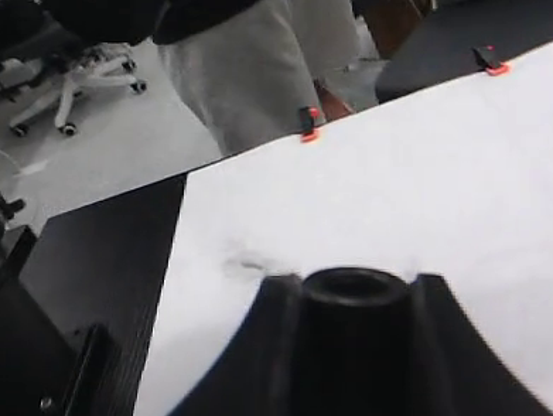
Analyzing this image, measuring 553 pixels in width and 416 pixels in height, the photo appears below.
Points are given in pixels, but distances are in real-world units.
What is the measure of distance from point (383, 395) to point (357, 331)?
0.012m

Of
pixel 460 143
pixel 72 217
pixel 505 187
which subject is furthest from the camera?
pixel 72 217

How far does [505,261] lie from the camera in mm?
445

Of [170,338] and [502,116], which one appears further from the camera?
[502,116]

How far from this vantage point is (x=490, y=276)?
439mm

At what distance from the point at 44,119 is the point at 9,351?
257.4 cm

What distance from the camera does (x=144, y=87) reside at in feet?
9.022

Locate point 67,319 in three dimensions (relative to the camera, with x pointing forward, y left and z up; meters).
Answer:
(0.562, 0.157, -0.083)

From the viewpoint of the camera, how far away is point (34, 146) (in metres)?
2.671

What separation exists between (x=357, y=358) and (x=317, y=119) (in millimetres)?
597

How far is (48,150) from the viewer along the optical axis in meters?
2.576

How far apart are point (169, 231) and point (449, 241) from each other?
250 millimetres

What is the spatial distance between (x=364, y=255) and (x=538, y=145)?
0.167 meters

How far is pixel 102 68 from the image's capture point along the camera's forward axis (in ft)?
9.640

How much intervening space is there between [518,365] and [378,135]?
301 mm

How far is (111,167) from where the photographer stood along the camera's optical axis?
225.6 cm

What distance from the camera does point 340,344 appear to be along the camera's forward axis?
10.9 cm

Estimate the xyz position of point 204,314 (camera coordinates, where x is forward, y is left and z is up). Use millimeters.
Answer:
(518, 51, -76)

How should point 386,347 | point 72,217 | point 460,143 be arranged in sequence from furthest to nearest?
point 72,217
point 460,143
point 386,347

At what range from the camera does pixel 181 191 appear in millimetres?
667

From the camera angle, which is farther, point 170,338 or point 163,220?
point 163,220

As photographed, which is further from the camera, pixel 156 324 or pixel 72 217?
pixel 72 217

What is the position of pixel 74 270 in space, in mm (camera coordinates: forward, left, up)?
(617, 168, -51)
